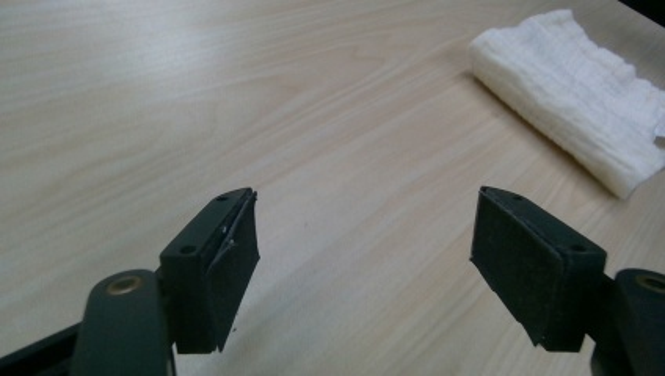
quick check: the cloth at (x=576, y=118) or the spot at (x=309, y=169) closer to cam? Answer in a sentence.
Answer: When the cloth at (x=576, y=118) and the spot at (x=309, y=169) are compared by distance to the camera, the closer is the spot at (x=309, y=169).
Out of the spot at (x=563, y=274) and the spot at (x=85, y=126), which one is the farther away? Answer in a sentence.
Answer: Between the spot at (x=85, y=126) and the spot at (x=563, y=274), the one that lies farther from the camera is the spot at (x=85, y=126).
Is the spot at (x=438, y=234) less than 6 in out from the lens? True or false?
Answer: False
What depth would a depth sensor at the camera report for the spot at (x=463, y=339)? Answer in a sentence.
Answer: The range from the camera to the spot at (x=463, y=339) is 6.2 in.
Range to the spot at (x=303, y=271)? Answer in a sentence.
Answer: The camera sees the spot at (x=303, y=271) at a depth of 6.2 in.
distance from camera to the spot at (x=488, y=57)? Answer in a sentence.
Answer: Measured from the camera, the spot at (x=488, y=57) is 10.2 in away.
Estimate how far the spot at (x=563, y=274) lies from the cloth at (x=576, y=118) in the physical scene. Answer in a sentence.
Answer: A straight line from the cloth at (x=576, y=118) to the spot at (x=563, y=274) would be 8.9 in long.
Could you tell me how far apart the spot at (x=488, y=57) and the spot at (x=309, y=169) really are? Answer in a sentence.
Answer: The spot at (x=309, y=169) lies at a distance from the spot at (x=488, y=57) of about 6.9 in.
